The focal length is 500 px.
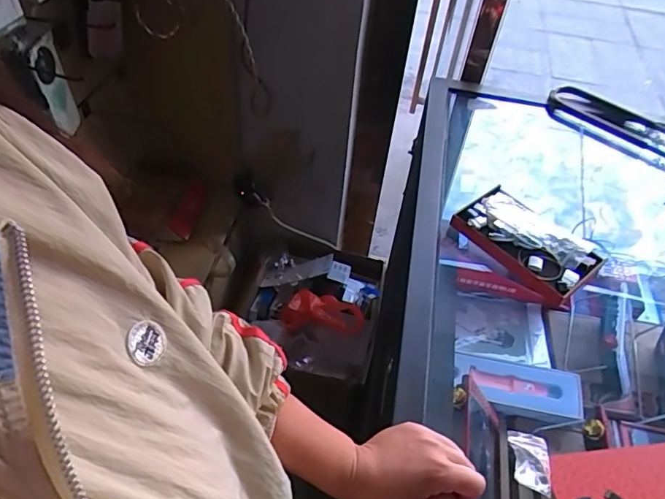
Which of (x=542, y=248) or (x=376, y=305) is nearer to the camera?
(x=542, y=248)

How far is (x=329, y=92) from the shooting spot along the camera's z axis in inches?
43.13

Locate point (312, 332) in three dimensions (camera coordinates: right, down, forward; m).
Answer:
(-0.048, 0.202, 1.234)

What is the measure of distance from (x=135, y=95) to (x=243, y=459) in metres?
0.89

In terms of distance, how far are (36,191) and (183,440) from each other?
0.13 m

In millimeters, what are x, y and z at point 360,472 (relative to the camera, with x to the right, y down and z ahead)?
(24, 190, 430)

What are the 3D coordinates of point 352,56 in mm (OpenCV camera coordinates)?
(41, -387, 1007)

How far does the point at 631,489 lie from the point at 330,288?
86.5cm

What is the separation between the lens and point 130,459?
208 millimetres

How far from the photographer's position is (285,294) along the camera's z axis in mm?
1276

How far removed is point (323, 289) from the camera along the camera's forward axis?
50.30 inches

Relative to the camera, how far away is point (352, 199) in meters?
1.51

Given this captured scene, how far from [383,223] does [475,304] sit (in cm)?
101.8

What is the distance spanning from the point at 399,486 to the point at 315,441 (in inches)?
3.13

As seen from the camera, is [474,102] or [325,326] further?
[325,326]

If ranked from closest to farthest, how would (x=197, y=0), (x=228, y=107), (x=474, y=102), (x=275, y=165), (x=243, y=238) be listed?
(x=197, y=0)
(x=474, y=102)
(x=228, y=107)
(x=275, y=165)
(x=243, y=238)

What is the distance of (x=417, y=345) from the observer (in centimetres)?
56.8

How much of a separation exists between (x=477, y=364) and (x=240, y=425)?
22.20 inches

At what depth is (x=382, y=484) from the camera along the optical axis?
42.2 cm

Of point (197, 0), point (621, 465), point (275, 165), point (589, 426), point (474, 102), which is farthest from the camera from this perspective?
point (275, 165)

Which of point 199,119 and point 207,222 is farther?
point 207,222

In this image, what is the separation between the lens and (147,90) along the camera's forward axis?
99.5 cm

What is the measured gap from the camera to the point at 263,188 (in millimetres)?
1170
